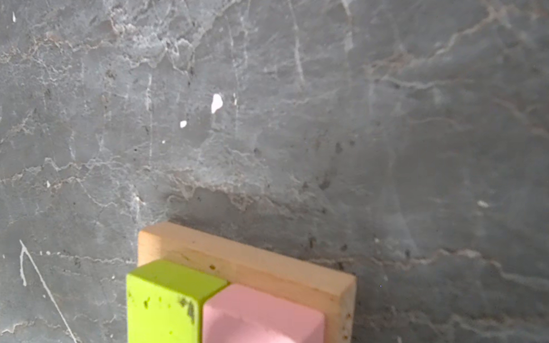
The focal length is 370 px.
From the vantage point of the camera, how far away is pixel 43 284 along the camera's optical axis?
0.191 metres

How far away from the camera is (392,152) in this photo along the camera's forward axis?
0.099 m

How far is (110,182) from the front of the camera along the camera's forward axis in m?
0.155

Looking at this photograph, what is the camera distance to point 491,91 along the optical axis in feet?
0.286

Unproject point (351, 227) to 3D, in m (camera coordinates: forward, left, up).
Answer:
(0.106, -0.021, -0.015)

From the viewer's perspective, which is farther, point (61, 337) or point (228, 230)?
point (61, 337)

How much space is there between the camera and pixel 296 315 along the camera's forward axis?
0.092 m

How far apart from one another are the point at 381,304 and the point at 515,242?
3.6cm

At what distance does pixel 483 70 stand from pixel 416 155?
2.3 centimetres

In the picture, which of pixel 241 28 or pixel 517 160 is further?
pixel 241 28

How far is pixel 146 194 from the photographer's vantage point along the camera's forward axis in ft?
0.476

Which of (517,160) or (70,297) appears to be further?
(70,297)

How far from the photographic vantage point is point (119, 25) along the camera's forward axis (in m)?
0.143

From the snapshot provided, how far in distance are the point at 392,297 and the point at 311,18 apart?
0.247ft

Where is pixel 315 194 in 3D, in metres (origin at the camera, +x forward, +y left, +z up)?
(0.110, -0.011, -0.007)

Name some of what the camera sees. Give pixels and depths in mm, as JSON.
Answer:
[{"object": "chipped lime bar", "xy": [161, 327], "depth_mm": 105}]

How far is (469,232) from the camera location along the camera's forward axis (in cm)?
9.2

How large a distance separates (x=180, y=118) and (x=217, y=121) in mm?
17
